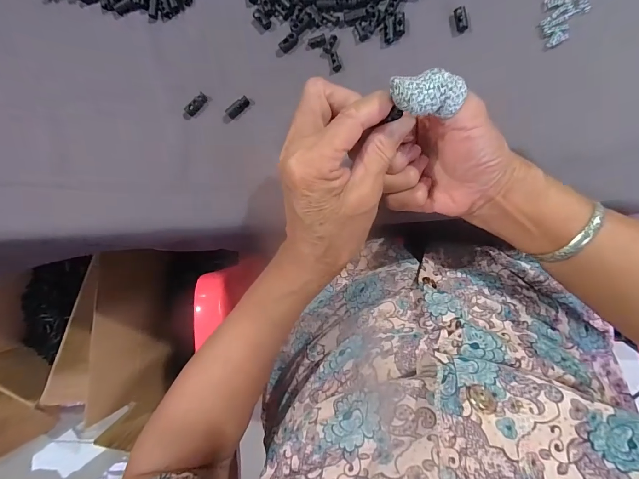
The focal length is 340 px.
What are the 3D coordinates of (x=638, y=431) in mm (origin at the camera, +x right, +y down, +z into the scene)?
(159, 96, 179)

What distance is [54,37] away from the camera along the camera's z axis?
514 millimetres

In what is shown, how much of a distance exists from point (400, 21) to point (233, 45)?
157 millimetres

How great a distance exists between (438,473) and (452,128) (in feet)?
0.605

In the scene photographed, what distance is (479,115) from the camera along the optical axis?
0.667ft

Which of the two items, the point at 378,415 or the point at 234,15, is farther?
the point at 234,15

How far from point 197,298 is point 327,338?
152 millimetres

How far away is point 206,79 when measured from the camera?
1.049 ft

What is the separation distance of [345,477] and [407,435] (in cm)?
3.9

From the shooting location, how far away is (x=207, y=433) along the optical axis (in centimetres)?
26.2

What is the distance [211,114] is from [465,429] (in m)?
0.314

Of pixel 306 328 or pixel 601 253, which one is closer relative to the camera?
pixel 601 253

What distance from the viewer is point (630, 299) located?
0.237 meters

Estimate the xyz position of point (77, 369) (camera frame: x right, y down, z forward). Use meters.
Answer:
(-0.506, 0.271, 0.698)

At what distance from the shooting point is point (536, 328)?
0.917 feet

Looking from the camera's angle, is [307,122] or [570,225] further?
[570,225]

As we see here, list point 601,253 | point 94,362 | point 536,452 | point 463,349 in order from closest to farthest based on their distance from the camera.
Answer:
point 536,452
point 463,349
point 601,253
point 94,362

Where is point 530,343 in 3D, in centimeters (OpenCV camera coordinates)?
(14.9, 7.3, 24.7)

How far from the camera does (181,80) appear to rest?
32.3 cm

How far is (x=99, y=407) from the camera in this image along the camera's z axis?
0.589 m

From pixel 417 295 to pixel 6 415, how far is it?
0.976 m

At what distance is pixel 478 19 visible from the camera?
0.956 ft

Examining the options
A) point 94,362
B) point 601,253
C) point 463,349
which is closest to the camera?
point 463,349
